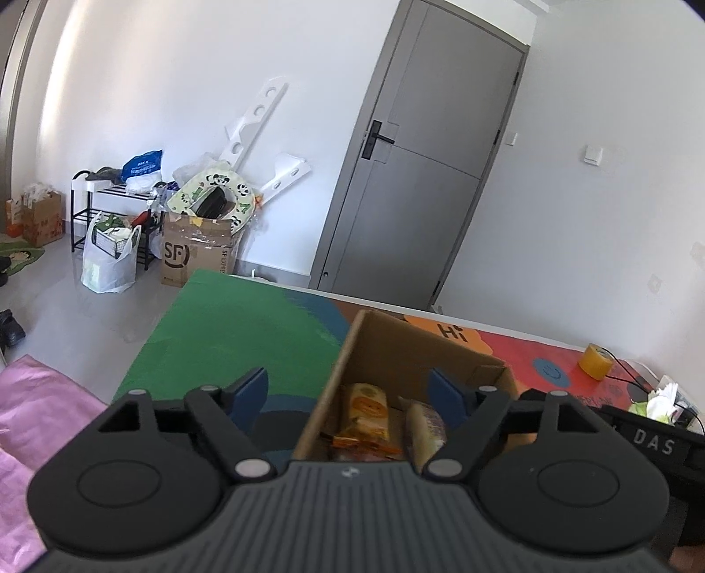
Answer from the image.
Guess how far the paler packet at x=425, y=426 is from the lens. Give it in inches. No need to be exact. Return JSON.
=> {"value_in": 10}
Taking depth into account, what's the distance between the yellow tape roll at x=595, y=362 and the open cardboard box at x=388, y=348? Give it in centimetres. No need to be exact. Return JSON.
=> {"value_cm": 55}
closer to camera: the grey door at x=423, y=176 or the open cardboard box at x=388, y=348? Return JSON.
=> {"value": "open cardboard box"}
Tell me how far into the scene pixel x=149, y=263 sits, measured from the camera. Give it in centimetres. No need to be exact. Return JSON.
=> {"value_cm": 167}
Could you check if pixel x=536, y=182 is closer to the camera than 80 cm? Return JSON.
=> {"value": false}
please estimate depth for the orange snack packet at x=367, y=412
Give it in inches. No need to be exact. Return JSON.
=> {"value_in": 10}
